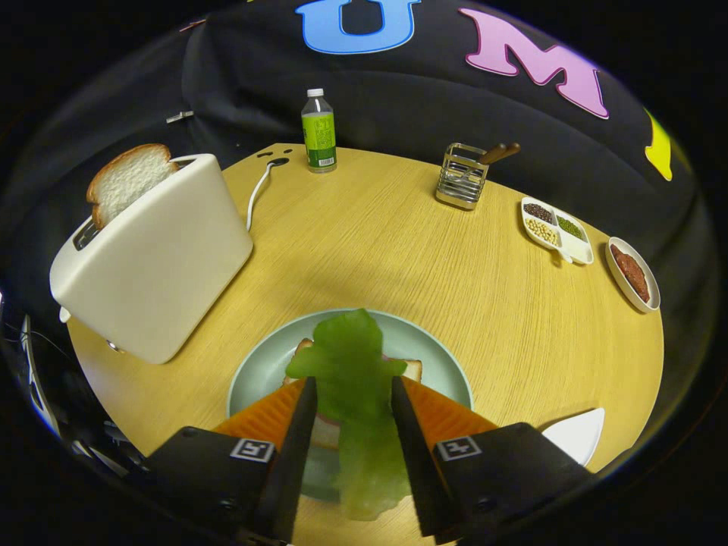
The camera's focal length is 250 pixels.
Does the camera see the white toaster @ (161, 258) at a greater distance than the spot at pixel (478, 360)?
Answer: no
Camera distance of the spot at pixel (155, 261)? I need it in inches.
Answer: about 6.2 in
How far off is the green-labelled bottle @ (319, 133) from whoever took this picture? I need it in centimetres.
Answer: about 40.1 cm
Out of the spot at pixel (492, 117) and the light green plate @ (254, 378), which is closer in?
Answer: the light green plate @ (254, 378)
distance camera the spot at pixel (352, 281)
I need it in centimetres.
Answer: about 29.2 cm
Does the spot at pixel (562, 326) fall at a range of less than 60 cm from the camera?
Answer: yes
